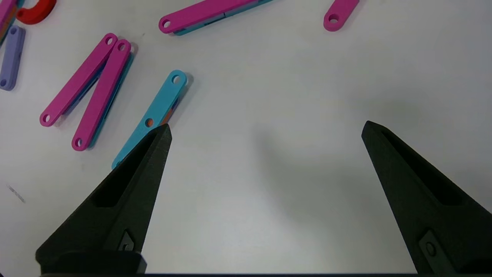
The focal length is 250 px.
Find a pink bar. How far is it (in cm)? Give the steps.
Position in the image: (120, 54)
Edge pixels: (77, 150), (126, 40)
Apparent size = √((126 − 77)² + (150 − 40)²) = 120 px
Actual size ≈ 12.8 cm
Distance = focal length × actual size ÷ apparent size = 250 × 12.8 ÷ 120 = 26.7 cm
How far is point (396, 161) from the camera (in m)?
0.10
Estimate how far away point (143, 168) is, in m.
0.09
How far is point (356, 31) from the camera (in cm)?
22.5
